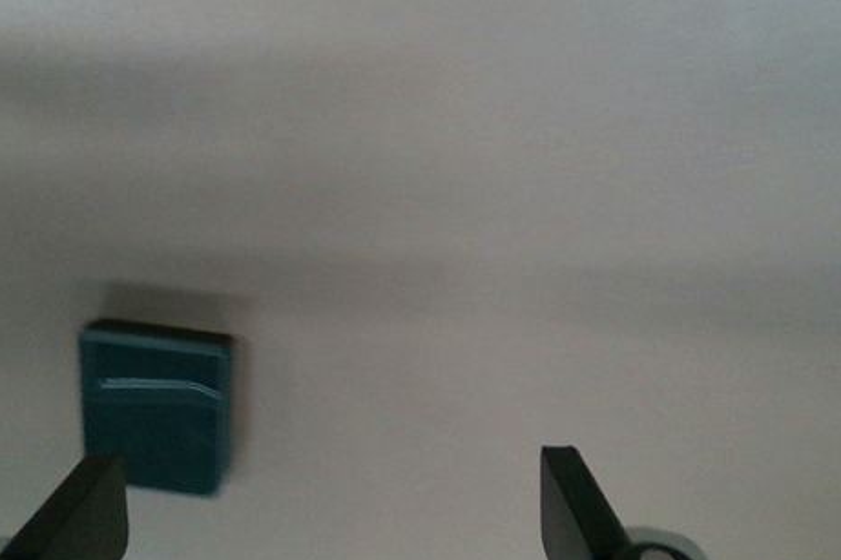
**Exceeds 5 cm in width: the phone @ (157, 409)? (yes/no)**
yes

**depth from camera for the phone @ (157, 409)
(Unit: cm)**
33.4 cm

